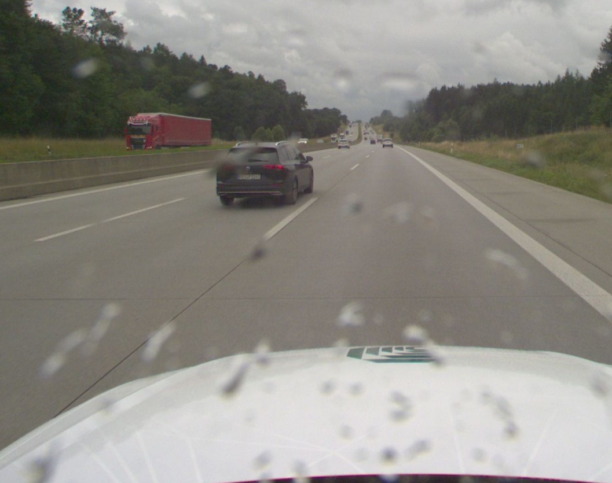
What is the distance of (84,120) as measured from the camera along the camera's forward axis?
258 feet

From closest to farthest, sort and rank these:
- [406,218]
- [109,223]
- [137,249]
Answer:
[137,249], [406,218], [109,223]

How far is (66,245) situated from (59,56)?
72.0 m

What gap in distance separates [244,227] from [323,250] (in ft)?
8.36

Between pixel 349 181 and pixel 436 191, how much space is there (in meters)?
4.97

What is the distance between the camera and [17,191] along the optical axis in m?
16.9

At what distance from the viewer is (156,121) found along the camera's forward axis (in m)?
54.8

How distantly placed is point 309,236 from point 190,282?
9.18 feet

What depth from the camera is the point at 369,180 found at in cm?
1978

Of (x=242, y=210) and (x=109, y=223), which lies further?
(x=242, y=210)

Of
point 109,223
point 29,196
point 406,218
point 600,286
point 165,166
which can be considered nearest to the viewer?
point 600,286

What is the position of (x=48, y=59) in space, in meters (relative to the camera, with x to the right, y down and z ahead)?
(-29.84, -21.44, 68.32)

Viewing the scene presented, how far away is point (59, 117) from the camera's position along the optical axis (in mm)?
73638

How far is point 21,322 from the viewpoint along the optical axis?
5.34 meters

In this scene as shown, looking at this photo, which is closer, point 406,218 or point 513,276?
point 513,276

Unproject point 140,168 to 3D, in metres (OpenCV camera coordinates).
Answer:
(-6.70, -3.13, 24.38)

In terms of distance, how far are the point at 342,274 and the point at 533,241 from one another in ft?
10.6

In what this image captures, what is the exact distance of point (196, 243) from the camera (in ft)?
28.4

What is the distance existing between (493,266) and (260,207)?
598cm

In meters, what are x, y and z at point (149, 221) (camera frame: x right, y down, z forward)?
(-2.88, -0.46, 11.25)

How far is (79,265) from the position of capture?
7525 millimetres

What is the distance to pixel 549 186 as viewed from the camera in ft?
52.3

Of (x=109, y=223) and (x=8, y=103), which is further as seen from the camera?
(x=8, y=103)
